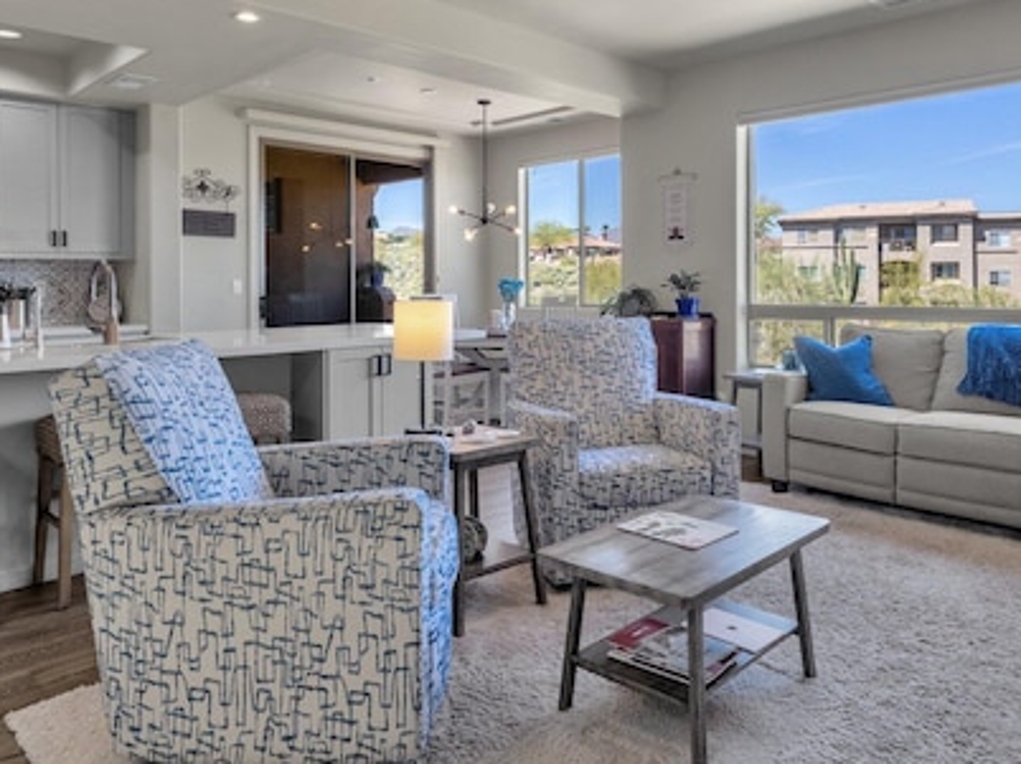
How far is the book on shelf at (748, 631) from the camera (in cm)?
234.0
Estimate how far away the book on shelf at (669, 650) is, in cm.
221.9
